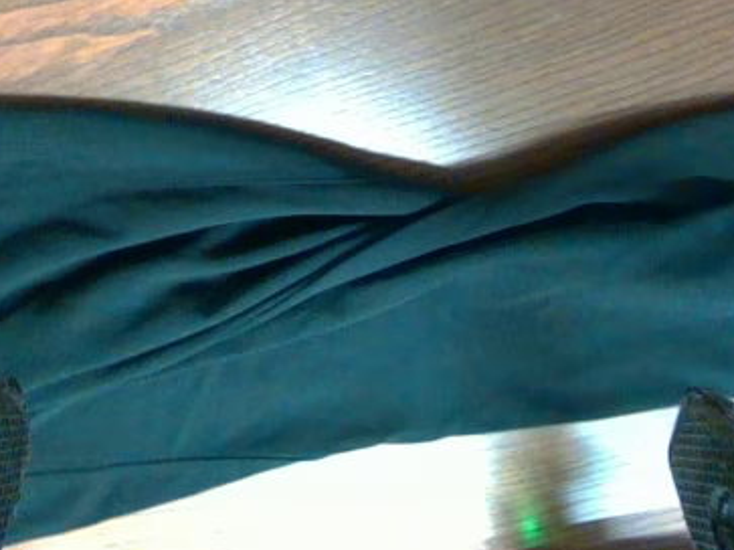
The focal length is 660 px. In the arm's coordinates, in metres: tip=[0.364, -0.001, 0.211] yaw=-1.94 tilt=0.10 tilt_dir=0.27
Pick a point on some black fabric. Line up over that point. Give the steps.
Black fabric: at (255, 308)
Going straight down, the gripper lands at: (380, 106)
Gap right in the picture ≈ -0.060 m
Gap up in the picture ≈ -0.099 m
Picture right, in the arm's axes = (cos(yaw), sin(yaw)) = (cos(-1.94), sin(-1.94)) = (-0.361, -0.933)
Picture up, in the arm's axes = (-sin(yaw), cos(yaw)) = (0.933, -0.361)
Move = gap right × picture right + gap up × picture up = -0.060 × (-0.361, -0.933) + (-0.099) × (0.933, -0.361) = (-0.071, 0.092) m
Goal = tip + move = (0.364, -0.001) + (-0.071, 0.092) = (0.293, 0.091) m
Length of the move = √((-0.071)² + 0.092²) = 0.116 m
Lined up to begin with (within 0.02 m)? 0.116 ≥ 0.02, so no
